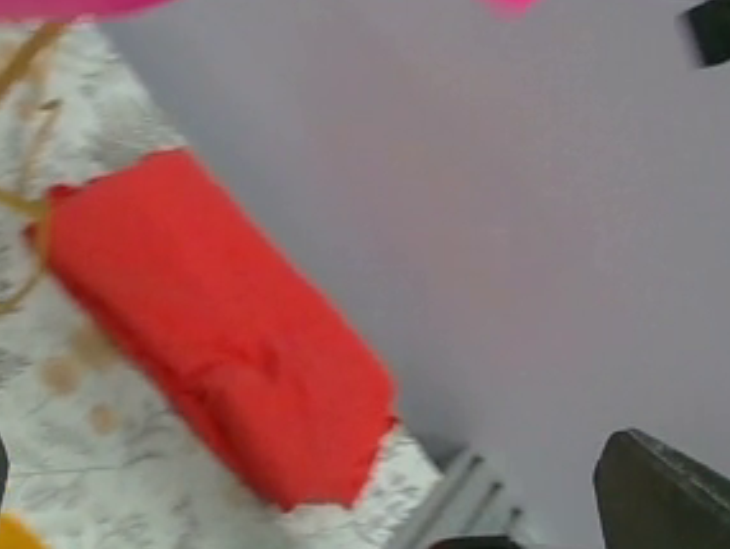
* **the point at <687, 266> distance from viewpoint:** 80.6cm.
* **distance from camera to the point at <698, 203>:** 78.9cm.
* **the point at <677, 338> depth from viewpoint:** 82.6cm.
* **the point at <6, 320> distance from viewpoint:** 62.2cm.
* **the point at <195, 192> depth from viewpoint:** 79.1cm.
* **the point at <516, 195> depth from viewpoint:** 84.4cm.
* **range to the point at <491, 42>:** 81.5cm.
